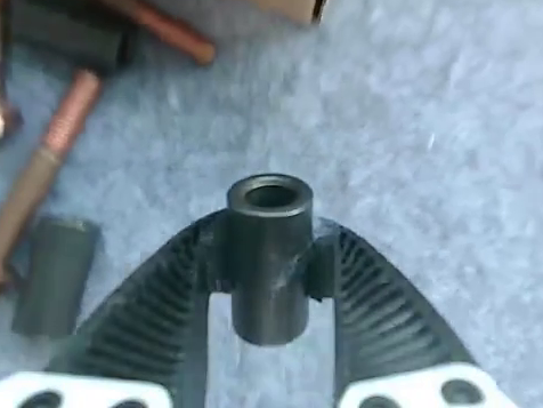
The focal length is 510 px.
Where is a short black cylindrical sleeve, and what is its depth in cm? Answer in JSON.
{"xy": [268, 254], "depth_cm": 10.3}
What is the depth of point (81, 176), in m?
0.174
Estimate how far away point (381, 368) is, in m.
0.081
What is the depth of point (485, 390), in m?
0.075
